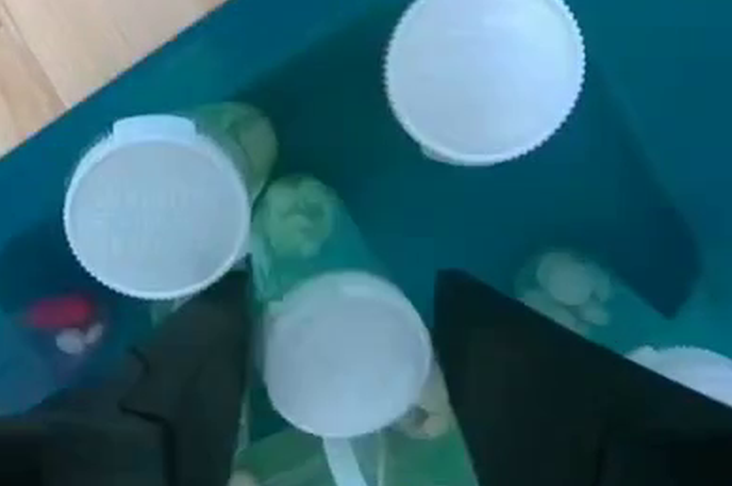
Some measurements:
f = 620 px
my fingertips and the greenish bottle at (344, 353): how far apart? 1.7 centimeters.
